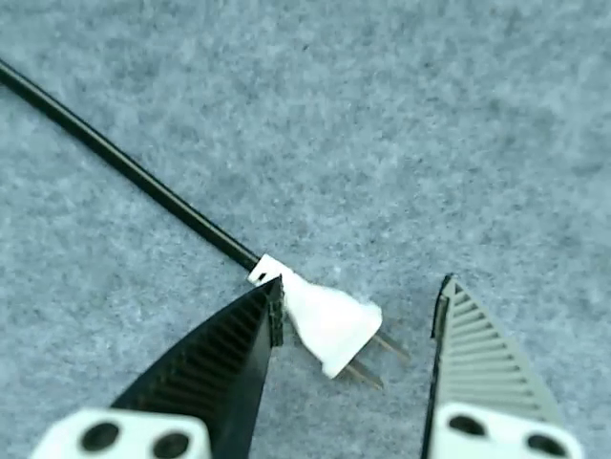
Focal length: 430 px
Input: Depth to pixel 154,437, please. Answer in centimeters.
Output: 7.1 centimeters
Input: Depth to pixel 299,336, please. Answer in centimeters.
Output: 13.0 centimeters
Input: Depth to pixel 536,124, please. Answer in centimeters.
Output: 11.2 centimeters
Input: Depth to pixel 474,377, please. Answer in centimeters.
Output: 8.7 centimeters
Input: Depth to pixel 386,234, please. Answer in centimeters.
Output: 12.5 centimeters
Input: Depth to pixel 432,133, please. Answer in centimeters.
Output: 11.4 centimeters
